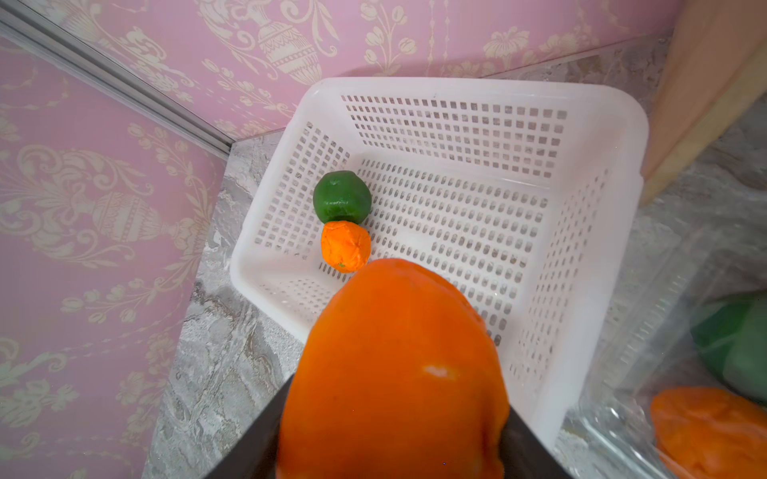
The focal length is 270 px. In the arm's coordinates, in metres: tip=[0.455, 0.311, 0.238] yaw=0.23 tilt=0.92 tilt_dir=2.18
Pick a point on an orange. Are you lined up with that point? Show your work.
Orange: pixel (394, 364)
Spot straight below the gripper: (385, 388)
Offset right in the picture ≈ 0.017 m
Offset up in the picture ≈ 0.009 m
Picture right, in the arm's axes = (cos(yaw), sin(yaw)) = (cos(0.23), sin(0.23)) = (0.974, 0.228)
Picture up, in the arm's axes = (-sin(yaw), cos(yaw)) = (-0.228, 0.974)
Move = offset right × picture right + offset up × picture up = 0.017 × (0.974, 0.228) + 0.009 × (-0.228, 0.974) = (0.015, 0.013) m
New position = tip + move = (0.455, 0.311) + (0.015, 0.013) = (0.470, 0.324) m
Distance to move = √(0.015² + 0.013²) = 0.01985 m
Lined up (within 0.02 m)? 0.01985 < 0.02, so yes
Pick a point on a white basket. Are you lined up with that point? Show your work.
White basket: pixel (457, 87)
Spot straight below the gripper: (385, 388)
Offset right in the picture ≈ 0.023 m
Offset up in the picture ≈ 0.227 m
Picture right, in the arm's axes = (cos(yaw), sin(yaw)) = (cos(0.23), sin(0.23)) = (0.974, 0.228)
Picture up, in the arm's axes = (-sin(yaw), cos(yaw)) = (-0.228, 0.974)
Move = offset right × picture right + offset up × picture up = 0.023 × (0.974, 0.228) + 0.227 × (-0.228, 0.974) = (-0.029, 0.226) m
New position = tip + move = (0.455, 0.311) + (-0.029, 0.226) = (0.426, 0.537) m
Distance to move = √((-0.029)² + 0.226²) = 0.228 m
Lined up (within 0.02 m)? 0.228 ≥ 0.02, so no
